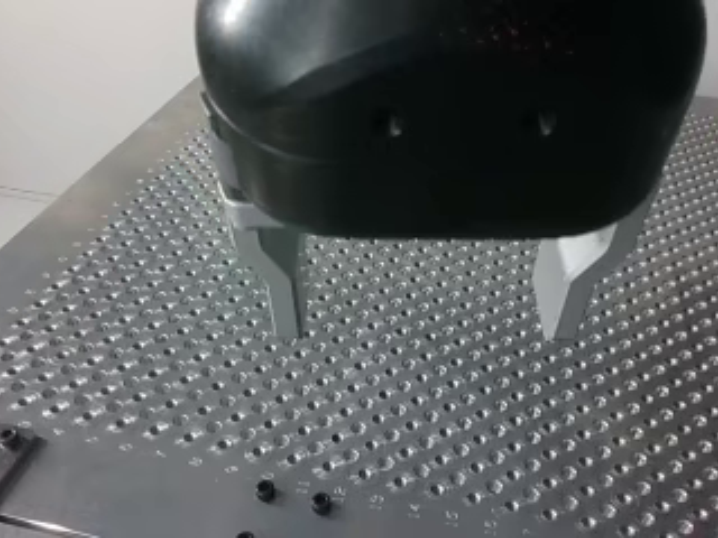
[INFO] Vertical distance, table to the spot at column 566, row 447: 0.000m.
